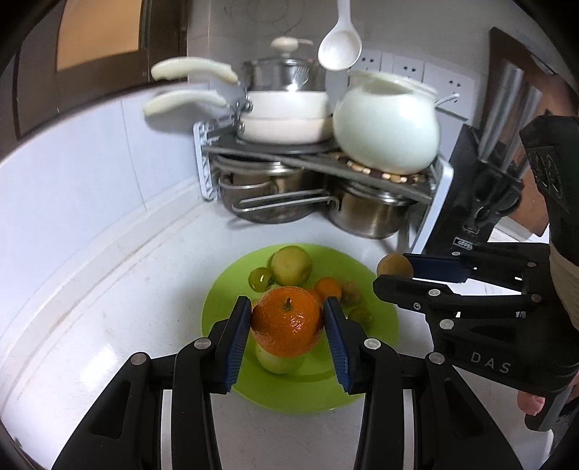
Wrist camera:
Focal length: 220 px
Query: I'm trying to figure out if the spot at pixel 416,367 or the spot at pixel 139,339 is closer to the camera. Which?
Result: The spot at pixel 416,367.
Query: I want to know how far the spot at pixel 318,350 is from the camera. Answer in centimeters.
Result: About 21 centimetres.
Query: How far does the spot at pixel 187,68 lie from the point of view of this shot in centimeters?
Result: About 21 centimetres.
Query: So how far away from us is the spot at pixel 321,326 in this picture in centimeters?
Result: About 12 centimetres.
